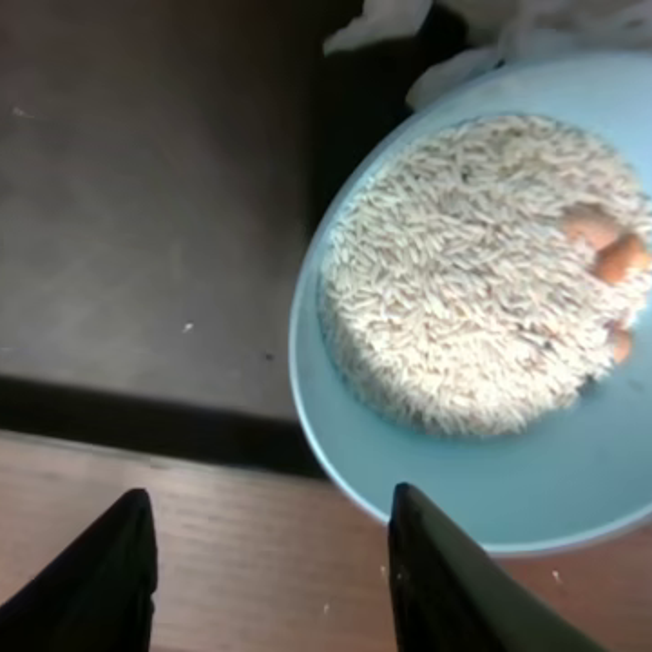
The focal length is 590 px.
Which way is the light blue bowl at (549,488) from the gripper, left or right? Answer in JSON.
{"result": "right"}
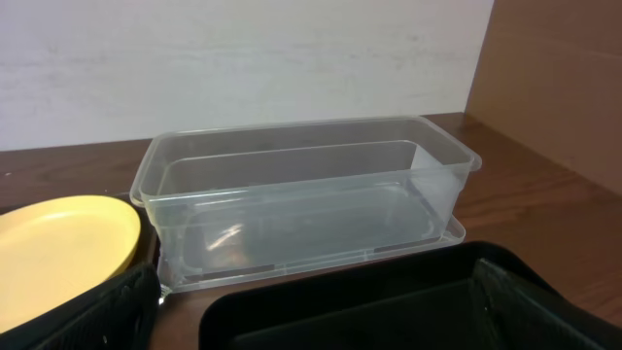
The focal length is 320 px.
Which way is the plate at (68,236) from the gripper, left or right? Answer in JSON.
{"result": "left"}
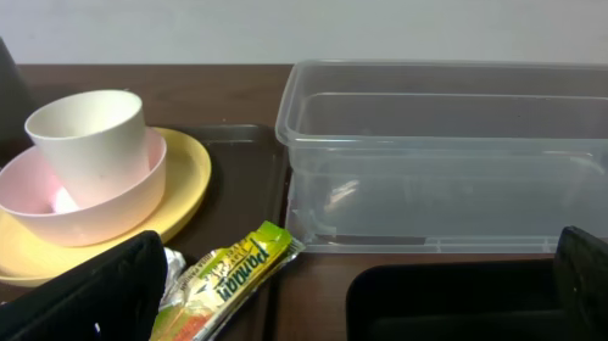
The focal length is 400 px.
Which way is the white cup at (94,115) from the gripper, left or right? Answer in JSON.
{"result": "left"}
